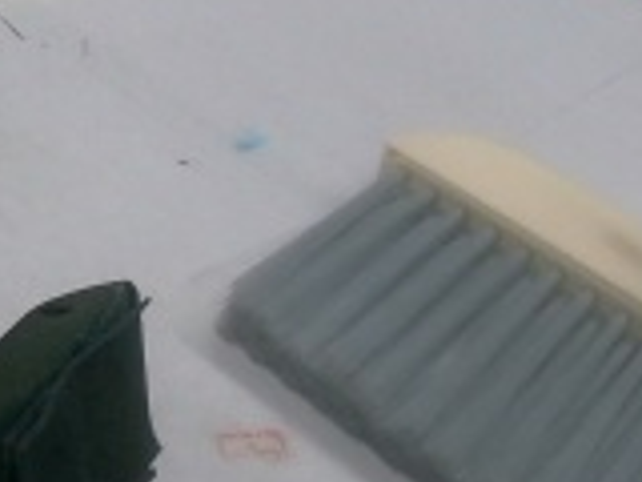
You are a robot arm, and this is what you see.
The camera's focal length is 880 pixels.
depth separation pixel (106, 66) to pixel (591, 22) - 0.115 m.
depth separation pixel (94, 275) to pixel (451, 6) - 0.162 m.
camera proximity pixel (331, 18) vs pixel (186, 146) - Pixel (186, 146).
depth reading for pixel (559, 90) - 0.328 m.
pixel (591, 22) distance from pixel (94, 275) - 0.270 m.
